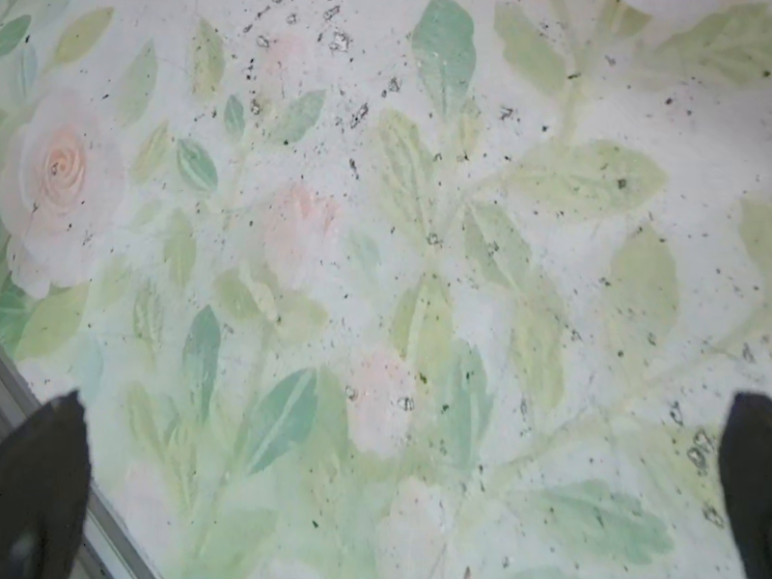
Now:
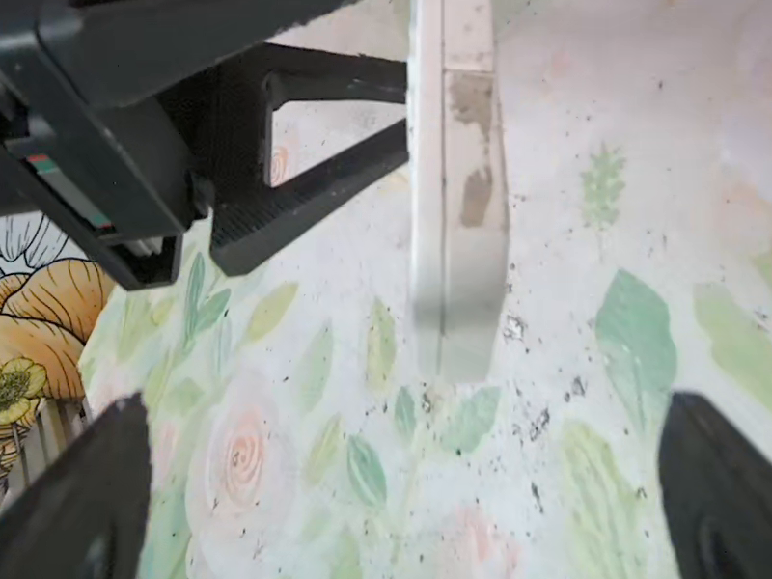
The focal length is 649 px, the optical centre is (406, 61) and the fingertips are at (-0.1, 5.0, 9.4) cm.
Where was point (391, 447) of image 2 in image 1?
[221, 145]
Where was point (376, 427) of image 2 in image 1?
[206, 129]
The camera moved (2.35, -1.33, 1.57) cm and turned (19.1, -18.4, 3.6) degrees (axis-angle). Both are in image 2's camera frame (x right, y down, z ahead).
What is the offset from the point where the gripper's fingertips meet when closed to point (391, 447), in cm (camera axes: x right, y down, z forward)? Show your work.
Match in image 1: (221, 145)
Lens distortion: small, but non-square pixels can throw off triangulation
Estimated depth ≈ 29.9 cm
Right of the camera ≈ -0.7 cm
Down from the camera ≈ 16.6 cm
Offset = (right, down, depth) - fingertips = (-0.7, 16.6, 29.9) - (-0.1, 5.0, 9.4) = (-0.6, 11.6, 20.5) cm
Is that point where the fingertips would close? no
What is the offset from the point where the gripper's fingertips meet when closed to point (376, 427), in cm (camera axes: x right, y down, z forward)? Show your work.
Match in image 1: (206, 129)
Lens distortion: small, but non-square pixels can throw off triangulation
Estimated depth ≈ 31.0 cm
Right of the camera ≈ -1.4 cm
Down from the camera ≈ 16.3 cm
Offset = (right, down, depth) - fingertips = (-1.4, 16.3, 31.0) - (-0.1, 5.0, 9.4) = (-1.3, 11.3, 21.6) cm
Is that point where the fingertips would close? no
